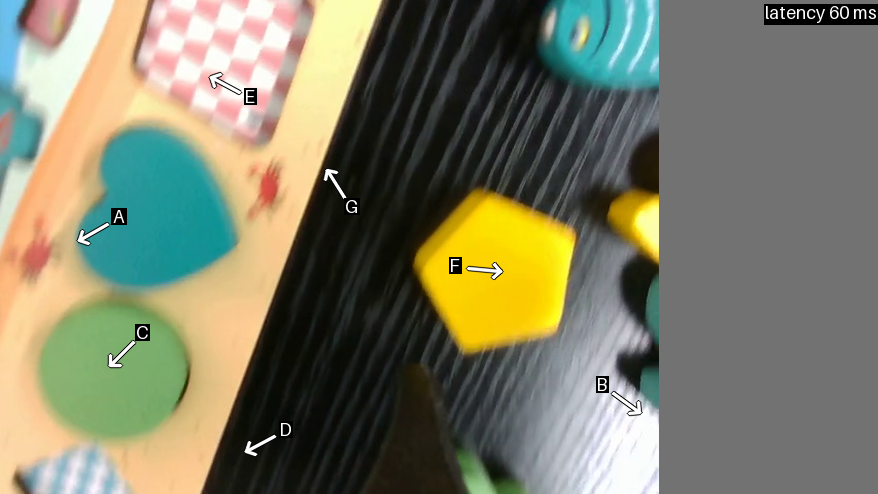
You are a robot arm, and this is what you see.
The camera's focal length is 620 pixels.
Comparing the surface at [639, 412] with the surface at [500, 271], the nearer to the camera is the surface at [500, 271].
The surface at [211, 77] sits 14 cm from the camera.
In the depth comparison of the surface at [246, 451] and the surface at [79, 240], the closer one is the surface at [79, 240].
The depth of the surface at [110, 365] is 15 cm.
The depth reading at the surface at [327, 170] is 15 cm.
